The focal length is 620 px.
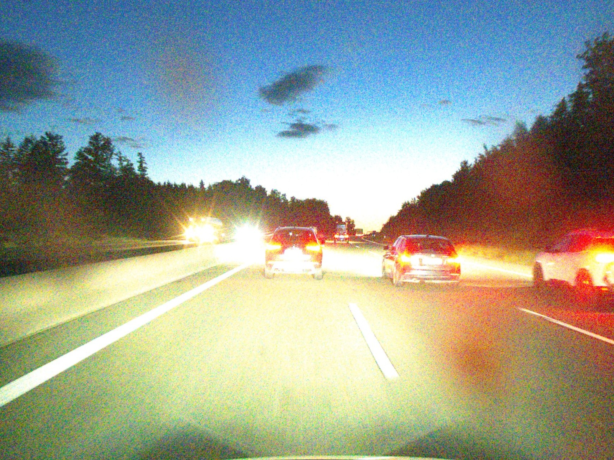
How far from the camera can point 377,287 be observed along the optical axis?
54.7ft

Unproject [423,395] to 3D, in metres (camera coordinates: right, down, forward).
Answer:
(1.10, 1.49, 5.85)

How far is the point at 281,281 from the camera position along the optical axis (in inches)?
726

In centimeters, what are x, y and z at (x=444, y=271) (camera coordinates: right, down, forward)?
(333, 96, 1497)

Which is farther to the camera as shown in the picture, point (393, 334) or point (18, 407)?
point (393, 334)

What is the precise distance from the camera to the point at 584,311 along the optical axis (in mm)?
12304

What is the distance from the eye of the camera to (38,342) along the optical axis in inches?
323

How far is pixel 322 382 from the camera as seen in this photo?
6279 millimetres

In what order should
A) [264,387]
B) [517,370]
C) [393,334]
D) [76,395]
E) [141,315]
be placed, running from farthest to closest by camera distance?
1. [141,315]
2. [393,334]
3. [517,370]
4. [264,387]
5. [76,395]

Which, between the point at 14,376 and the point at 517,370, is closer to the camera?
the point at 14,376

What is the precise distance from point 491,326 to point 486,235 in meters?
45.4

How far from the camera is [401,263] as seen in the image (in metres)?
16.5

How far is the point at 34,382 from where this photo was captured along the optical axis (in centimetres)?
613

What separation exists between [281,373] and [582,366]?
354cm

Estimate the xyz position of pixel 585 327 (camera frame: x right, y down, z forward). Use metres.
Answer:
(4.58, 1.53, 10.14)

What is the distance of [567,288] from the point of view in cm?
1453

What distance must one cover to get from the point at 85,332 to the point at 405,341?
4.63 meters

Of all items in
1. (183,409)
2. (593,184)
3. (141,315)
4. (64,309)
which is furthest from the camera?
(593,184)

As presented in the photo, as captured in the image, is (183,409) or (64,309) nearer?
(183,409)

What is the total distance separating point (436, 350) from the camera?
8.03 metres

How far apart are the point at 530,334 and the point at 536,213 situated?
42.1m

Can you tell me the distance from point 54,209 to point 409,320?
75.2 meters

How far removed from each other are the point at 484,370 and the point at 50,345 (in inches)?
213
